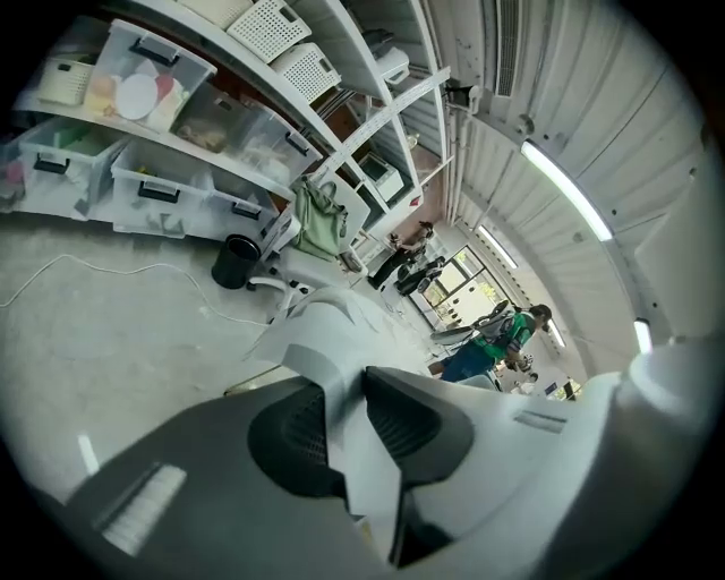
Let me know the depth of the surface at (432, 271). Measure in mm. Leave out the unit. 4219
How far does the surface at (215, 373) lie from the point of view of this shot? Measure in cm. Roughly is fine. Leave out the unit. 57
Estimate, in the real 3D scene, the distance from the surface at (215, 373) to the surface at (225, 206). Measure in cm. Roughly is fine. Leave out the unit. 83
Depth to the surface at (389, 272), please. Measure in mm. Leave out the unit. 3086
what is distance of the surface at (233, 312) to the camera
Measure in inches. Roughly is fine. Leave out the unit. 33
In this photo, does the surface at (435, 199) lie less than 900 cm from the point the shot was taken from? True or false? true
